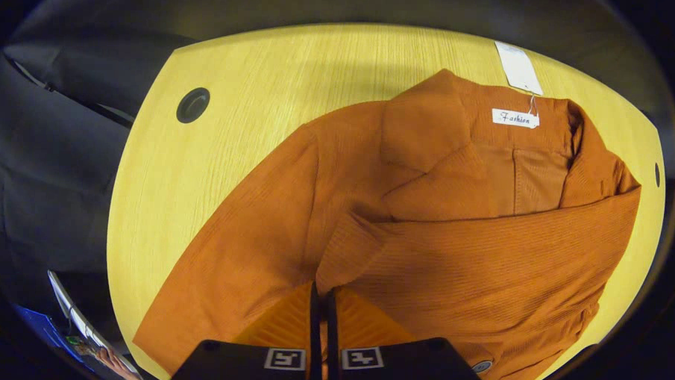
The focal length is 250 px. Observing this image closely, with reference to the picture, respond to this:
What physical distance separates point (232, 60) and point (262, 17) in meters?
0.077

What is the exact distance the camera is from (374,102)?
19.1 cm

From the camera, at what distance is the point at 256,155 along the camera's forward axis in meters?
0.216

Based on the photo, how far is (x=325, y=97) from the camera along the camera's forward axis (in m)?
0.218

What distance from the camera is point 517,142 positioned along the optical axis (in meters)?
0.173

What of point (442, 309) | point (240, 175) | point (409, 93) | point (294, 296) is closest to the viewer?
point (294, 296)

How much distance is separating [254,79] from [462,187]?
24.6 centimetres

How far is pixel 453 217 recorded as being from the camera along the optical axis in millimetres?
167

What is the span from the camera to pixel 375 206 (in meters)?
0.180

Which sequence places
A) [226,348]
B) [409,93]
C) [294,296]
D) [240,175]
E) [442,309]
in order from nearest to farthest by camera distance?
1. [226,348]
2. [294,296]
3. [442,309]
4. [409,93]
5. [240,175]

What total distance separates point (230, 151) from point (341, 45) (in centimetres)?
18.4

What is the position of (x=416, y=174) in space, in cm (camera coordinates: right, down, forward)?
(6.1, -1.3, 17.8)

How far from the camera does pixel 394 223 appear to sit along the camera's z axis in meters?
0.172

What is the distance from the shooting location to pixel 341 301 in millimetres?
122

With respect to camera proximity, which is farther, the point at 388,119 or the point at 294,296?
the point at 388,119

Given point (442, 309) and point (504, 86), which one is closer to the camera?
point (442, 309)

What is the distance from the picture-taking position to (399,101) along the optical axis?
18.1cm

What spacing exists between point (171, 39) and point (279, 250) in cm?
38.0

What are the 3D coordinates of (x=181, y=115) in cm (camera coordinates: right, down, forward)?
(-19.6, -10.5, 24.3)

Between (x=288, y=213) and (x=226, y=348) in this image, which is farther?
(x=288, y=213)

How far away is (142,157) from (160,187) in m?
0.074

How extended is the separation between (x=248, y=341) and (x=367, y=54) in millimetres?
287

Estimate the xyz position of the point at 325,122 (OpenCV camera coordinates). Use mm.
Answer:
(-9, -64, 191)
